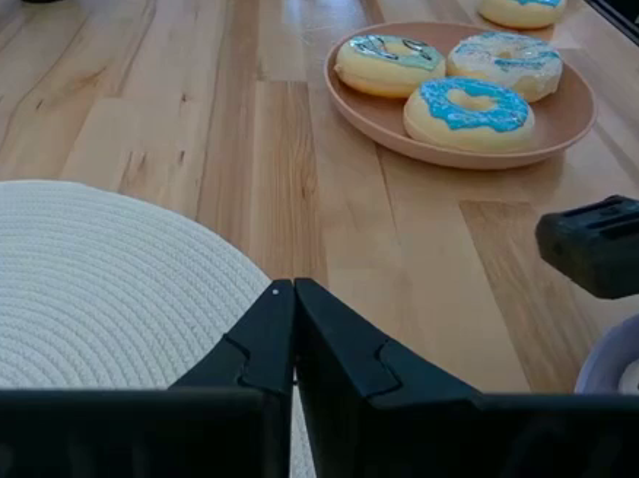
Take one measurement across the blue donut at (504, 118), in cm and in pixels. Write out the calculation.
Real span ≈ 6.7 cm
Opposite edges: (424, 101), (527, 107)
Apparent span = √((527 - 424)² + (107 - 101)²) = 103 px
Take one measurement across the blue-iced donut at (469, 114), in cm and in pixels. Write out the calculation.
Real span ≈ 7.9 cm
Opposite edges: (407, 103), (533, 125)
Apparent span = √((533 - 407)² + (125 - 103)²) = 128 px
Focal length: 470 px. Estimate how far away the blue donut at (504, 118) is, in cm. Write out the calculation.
Distance from the camera = focal length × real span / apparent span = 470 × 6.7 / 103 = 30.6 cm
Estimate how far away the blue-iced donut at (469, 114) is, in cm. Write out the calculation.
Distance from the camera = focal length × real span / apparent span = 470 × 7.9 / 128 = 29.0 cm
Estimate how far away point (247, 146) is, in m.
0.34
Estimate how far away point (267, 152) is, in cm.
33.6
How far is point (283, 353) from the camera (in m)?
0.07
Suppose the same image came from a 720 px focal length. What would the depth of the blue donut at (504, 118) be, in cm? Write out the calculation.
Distance from the camera = focal length × real span / apparent span = 720 × 6.7 / 103 = 46.8 cm
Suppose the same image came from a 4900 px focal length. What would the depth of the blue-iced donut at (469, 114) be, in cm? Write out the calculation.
Distance from the camera = focal length × real span / apparent span = 4900 × 7.9 / 128 = 302.4 cm
